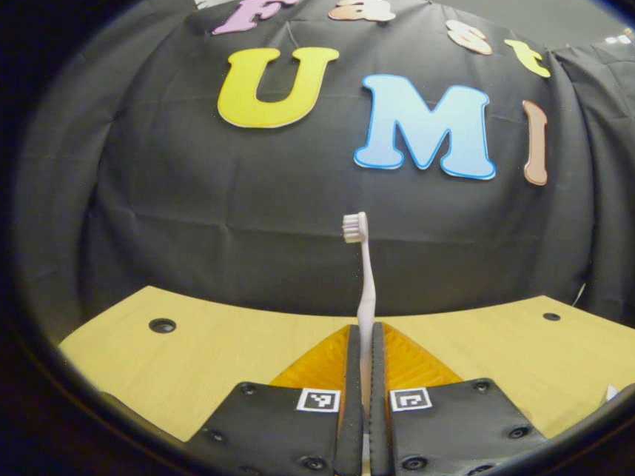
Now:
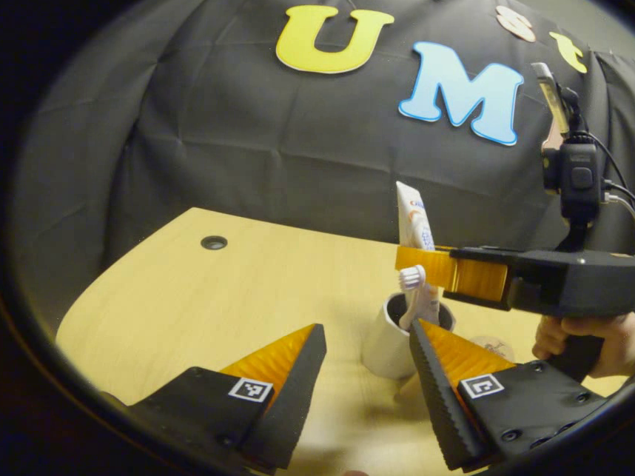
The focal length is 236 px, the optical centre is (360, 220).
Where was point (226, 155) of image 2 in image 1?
[176, 229]
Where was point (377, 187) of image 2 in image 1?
[340, 257]
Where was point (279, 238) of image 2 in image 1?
[231, 324]
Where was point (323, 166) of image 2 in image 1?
[275, 237]
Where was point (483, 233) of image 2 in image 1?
[478, 286]
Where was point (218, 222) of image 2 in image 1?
[170, 303]
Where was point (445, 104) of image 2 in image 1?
[406, 145]
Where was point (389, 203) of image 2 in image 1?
[356, 273]
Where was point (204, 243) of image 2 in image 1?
[153, 325]
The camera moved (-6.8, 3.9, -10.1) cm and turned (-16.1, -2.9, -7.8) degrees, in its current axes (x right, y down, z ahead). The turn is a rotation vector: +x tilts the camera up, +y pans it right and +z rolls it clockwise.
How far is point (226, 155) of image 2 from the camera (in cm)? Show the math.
In image 1: (176, 229)
Lens distortion: too large to triangulate
Depth ≈ 62.5 cm
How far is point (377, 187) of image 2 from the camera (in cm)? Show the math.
In image 1: (340, 257)
Lens distortion: small
With the camera's turn undone = (340, 257) rotated by (16.1, 2.9, 7.8) degrees = (352, 188)
Parallax in x = 352 - 377 = -25 px
Pixels from centre = 352 - 360 = -8 px
Depth = (focal length * move right - pixels from centre * move ahead) / parallax = (236 * (-6.8) - (-8) * (-10.1)) / (-25) = (-1604.8 - 80.8) / (-25) = -1685.6 / (-25) = 67.4 cm
